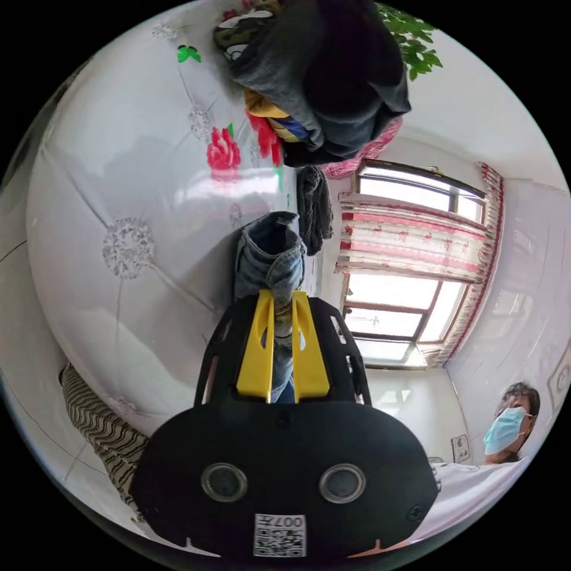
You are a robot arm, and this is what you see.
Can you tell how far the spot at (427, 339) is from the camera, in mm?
2641
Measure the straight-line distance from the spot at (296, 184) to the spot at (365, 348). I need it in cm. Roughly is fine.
328
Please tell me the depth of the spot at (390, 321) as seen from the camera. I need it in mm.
2789
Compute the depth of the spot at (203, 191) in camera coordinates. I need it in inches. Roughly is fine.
6
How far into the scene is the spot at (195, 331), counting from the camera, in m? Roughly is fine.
0.16
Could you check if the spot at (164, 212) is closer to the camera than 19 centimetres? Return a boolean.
true
